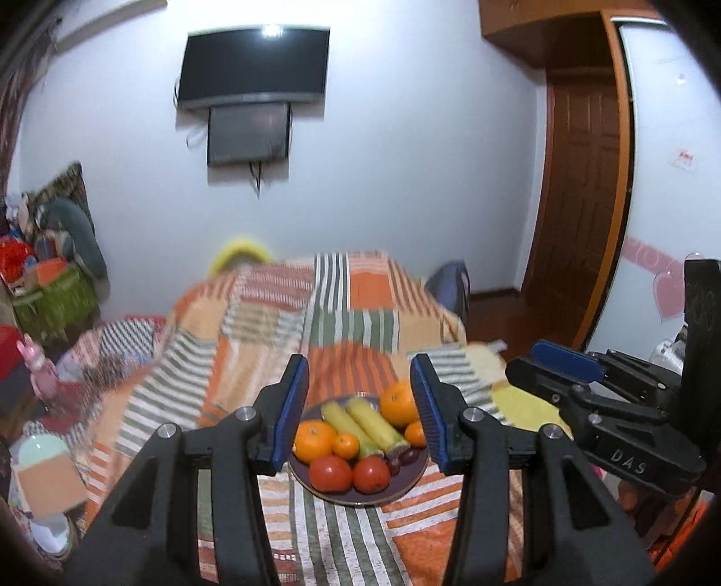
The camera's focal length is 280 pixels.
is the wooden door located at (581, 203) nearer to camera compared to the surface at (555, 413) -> No
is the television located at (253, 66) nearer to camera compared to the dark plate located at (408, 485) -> No
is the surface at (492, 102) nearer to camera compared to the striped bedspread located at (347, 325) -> No
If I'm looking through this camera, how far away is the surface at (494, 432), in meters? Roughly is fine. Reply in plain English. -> The surface at (494, 432) sits 0.06 m from the camera.
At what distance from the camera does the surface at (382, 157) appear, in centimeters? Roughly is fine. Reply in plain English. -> The depth of the surface at (382, 157) is 138 cm.
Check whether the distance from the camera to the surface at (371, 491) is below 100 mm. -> No
